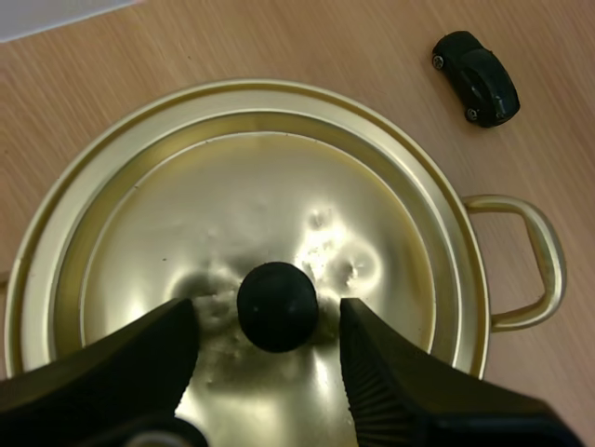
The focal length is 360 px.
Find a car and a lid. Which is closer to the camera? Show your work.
Car: at (480, 98), depth ~ 19.8 cm
Lid: at (228, 177), depth ~ 13.7 cm
Compare the depths: 13.7 < 19.8
Closer: lid
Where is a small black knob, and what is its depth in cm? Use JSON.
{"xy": [277, 306], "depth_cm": 11.8}
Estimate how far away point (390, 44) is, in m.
0.202
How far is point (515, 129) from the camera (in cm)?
21.3
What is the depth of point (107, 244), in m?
0.126
